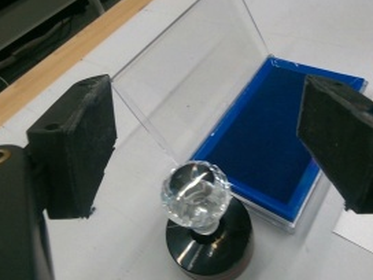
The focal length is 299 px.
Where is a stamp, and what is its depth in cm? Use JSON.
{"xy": [203, 218], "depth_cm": 14.0}
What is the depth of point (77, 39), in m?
0.464
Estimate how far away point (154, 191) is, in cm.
23.1
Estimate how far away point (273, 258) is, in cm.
18.1
